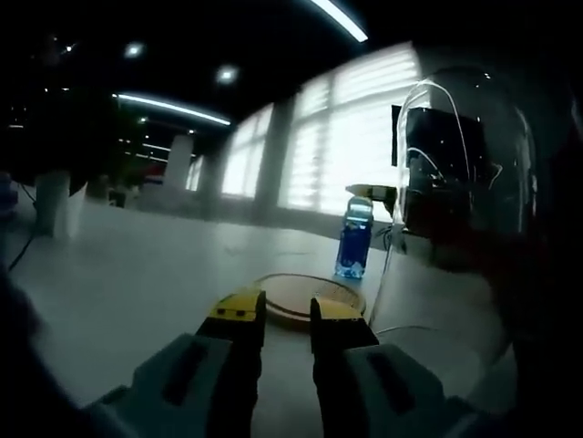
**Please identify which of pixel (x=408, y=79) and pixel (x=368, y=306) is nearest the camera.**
pixel (x=368, y=306)

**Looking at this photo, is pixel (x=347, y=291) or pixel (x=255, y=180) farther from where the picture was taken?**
pixel (x=255, y=180)

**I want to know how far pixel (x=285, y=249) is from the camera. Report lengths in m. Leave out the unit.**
0.65

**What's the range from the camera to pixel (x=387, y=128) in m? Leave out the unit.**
1.43

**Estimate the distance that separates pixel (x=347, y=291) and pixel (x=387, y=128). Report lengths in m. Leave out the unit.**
1.59

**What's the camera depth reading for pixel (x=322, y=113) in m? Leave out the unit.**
2.10

